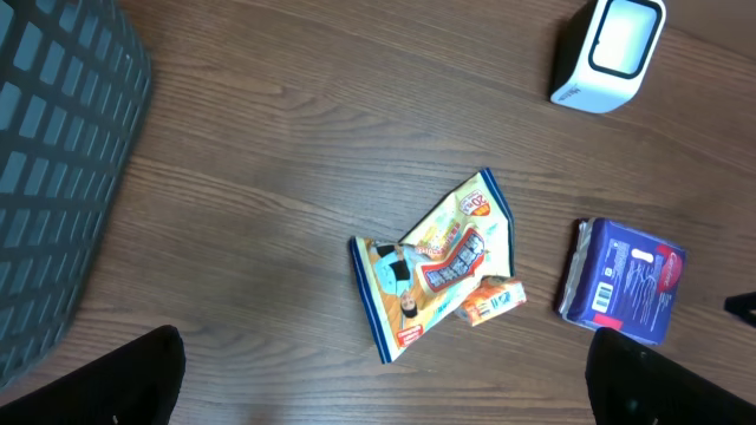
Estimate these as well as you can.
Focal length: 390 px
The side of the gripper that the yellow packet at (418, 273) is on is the right.
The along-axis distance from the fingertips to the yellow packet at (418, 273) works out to 278 mm.
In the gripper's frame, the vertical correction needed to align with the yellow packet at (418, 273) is 171 mm down.
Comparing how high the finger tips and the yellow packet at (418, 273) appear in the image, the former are lower.
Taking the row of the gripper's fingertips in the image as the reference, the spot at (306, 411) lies below it.
